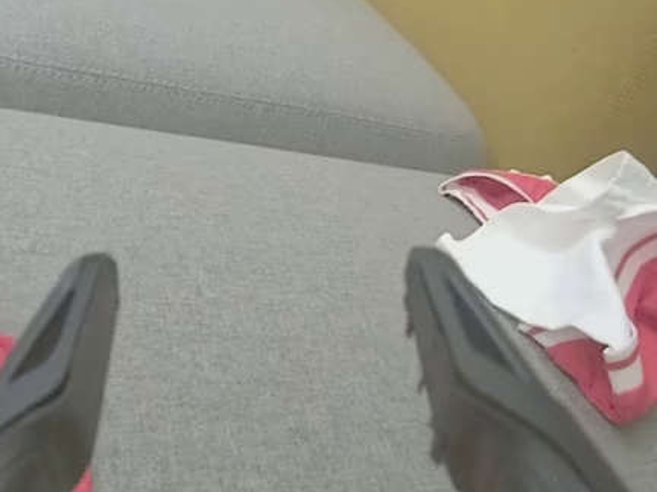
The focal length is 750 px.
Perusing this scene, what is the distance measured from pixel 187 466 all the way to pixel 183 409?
0.90 inches

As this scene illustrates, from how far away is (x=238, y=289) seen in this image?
0.31 meters

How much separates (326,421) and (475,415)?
189 millimetres

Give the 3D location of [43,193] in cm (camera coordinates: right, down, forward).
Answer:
(-12.7, -2.3, 32.1)

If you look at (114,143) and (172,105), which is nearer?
(114,143)

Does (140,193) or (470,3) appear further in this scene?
(470,3)

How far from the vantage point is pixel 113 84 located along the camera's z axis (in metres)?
0.56

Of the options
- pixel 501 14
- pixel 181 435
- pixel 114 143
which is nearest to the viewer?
pixel 181 435

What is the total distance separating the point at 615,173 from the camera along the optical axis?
0.38 metres

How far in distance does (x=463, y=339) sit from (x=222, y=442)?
16.8 cm

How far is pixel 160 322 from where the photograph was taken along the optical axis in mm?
274

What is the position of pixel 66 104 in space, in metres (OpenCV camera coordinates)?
(-0.198, -0.108, 0.542)

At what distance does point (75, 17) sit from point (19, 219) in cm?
33.3

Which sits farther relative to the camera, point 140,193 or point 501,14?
point 501,14

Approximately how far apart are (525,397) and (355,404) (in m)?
0.20

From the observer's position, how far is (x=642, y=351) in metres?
0.36

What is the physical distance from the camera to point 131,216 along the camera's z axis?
32.8 centimetres

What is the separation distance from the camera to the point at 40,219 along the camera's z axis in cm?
30.3

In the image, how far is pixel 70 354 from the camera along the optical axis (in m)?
0.08

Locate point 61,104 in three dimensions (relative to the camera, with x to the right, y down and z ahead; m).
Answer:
(-0.201, -0.107, 0.541)

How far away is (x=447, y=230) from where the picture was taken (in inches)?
16.72

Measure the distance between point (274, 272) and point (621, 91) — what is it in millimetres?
491

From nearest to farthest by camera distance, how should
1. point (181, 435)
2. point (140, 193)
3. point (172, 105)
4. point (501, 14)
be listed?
point (181, 435) < point (140, 193) < point (172, 105) < point (501, 14)
